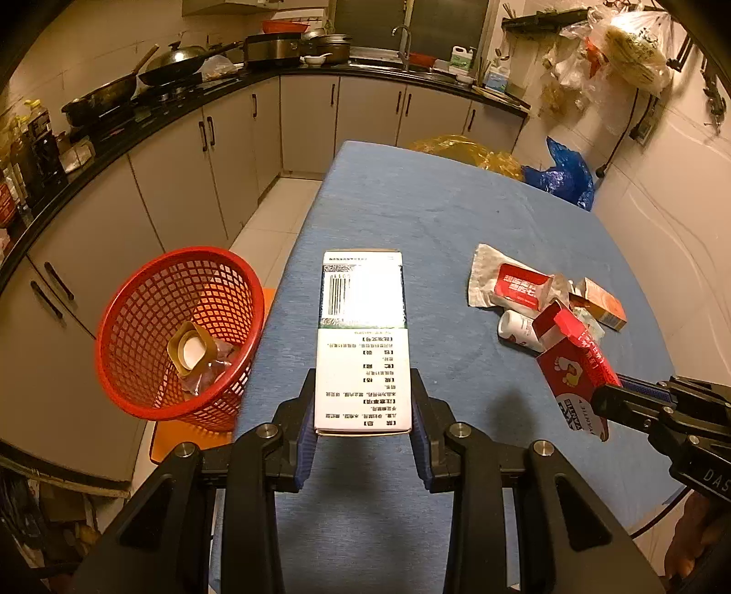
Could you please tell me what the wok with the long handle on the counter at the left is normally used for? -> Cooking or frying food
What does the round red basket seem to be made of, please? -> Plastic
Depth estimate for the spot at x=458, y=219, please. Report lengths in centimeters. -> 39.8 centimeters
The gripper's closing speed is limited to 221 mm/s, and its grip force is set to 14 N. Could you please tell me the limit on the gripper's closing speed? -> The gripper's closing speed is limited to 221 mm/s.
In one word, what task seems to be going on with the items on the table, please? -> Sorting
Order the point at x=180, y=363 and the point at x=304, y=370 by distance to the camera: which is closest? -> the point at x=304, y=370
